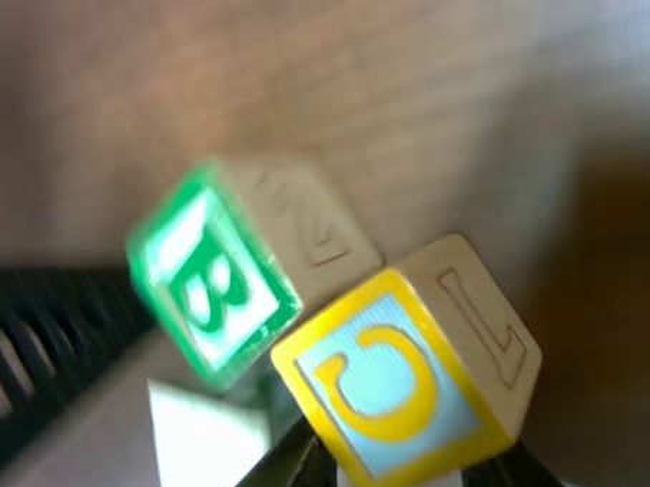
To line the gripper up with the block at [408, 365], it should move 2 mm right and 29 mm up.
The block at [408, 365] lies at roughly 67 mm from the camera.
